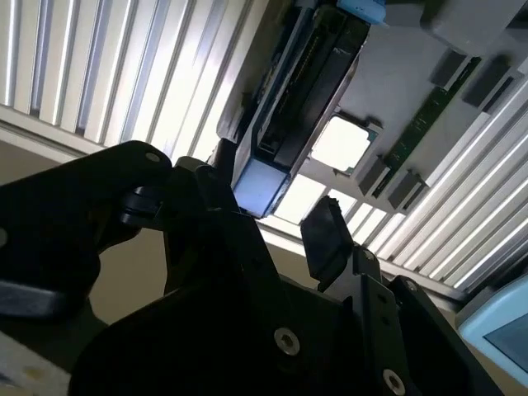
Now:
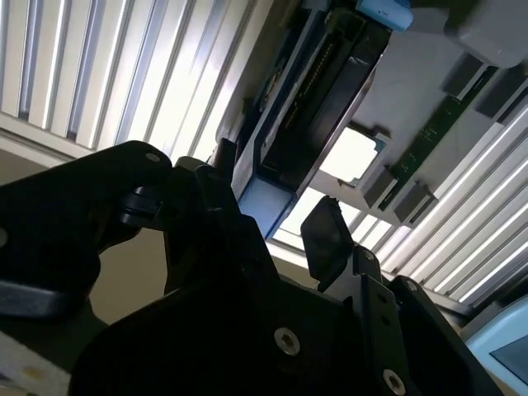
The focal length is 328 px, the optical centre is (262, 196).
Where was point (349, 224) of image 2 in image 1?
[345, 214]
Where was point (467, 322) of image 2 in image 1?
[461, 308]
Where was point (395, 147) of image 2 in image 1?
[387, 137]
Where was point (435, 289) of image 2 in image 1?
[430, 276]
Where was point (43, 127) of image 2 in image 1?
[53, 123]
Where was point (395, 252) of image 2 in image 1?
[391, 239]
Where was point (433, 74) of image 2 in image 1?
[421, 67]
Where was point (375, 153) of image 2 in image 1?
[368, 142]
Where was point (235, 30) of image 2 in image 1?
[234, 28]
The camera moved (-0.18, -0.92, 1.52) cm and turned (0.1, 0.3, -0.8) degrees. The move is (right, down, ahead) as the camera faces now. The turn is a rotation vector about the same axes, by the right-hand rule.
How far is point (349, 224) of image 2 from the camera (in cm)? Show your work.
Same point in image 1: (345, 214)
Lens distortion: small
With the camera's turn undone = (345, 214) rotated by (-0.1, -0.3, 0.8) degrees = (343, 216)
Parallax in y = 216 - 224 = -8 px, too small to triangulate
Depth ~ 34.2 cm
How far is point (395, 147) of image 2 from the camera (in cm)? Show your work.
Same point in image 1: (387, 137)
Lens distortion: small
With the camera's turn undone = (387, 137) rotated by (-0.1, -0.3, 0.8) degrees = (386, 139)
Parallax in x = 386 - 395 = -9 px, too small to triangulate
Depth ~ 28.3 cm
